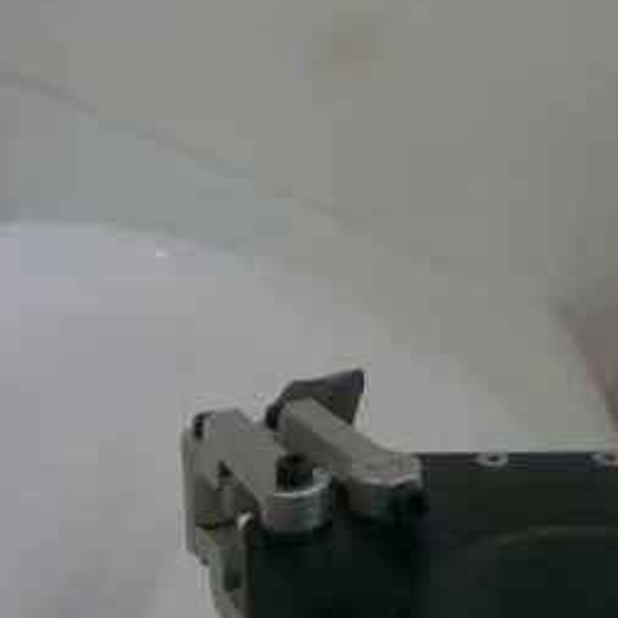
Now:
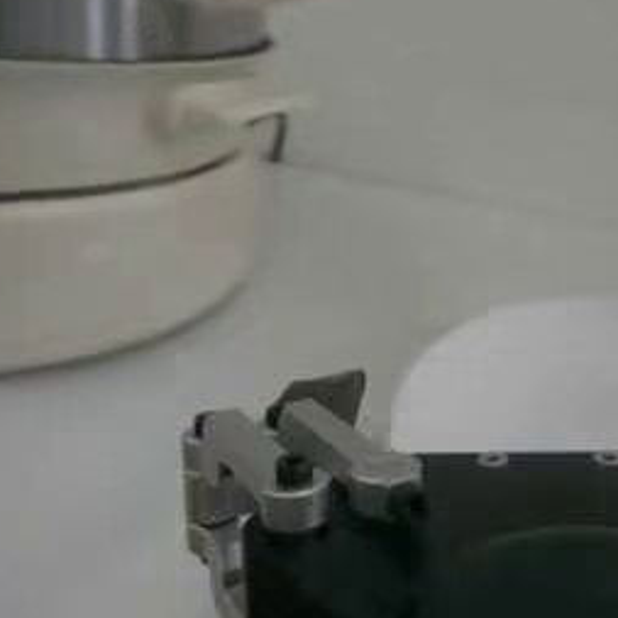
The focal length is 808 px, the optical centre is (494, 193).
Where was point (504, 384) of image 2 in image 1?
[3, 298]
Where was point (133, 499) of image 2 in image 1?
out of view
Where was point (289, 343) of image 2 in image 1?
out of view
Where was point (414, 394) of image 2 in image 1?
out of view
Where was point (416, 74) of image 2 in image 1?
out of view
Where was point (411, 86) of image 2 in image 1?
out of view
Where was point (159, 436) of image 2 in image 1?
out of view
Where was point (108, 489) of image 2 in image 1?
out of view
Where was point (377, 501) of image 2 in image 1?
on the gripper
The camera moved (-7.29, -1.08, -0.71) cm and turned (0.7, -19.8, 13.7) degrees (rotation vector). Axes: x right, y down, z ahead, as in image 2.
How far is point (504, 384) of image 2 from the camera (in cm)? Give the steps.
Match in image 1: (3, 298)
Lens distortion: too large to triangulate
Depth ≈ 40.5 cm
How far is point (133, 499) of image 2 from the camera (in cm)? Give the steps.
Match in image 1: out of view, so can't triangulate
Depth ≈ 31.3 cm
